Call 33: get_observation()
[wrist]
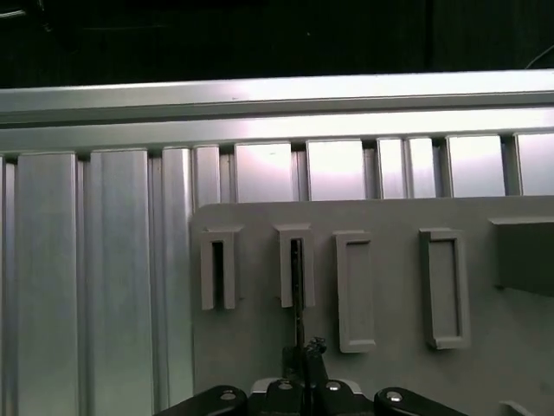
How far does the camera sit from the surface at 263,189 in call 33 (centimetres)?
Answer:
Roughly 18.5 centimetres
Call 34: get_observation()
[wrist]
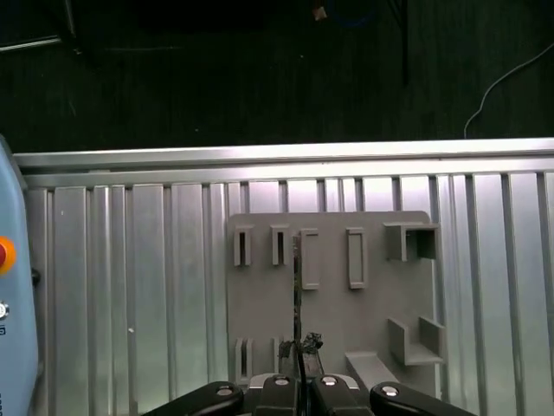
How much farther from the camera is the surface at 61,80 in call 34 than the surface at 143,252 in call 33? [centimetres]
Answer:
97.9 centimetres
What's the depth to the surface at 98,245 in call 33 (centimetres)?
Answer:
Roughly 18.2 centimetres
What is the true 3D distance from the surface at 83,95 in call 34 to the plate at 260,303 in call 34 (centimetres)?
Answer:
Roughly 114.9 centimetres
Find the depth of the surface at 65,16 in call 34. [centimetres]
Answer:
Roughly 110.9 centimetres
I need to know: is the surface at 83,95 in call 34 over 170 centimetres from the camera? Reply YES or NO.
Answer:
NO
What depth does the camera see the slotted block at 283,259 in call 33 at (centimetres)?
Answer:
Roughly 16.1 centimetres
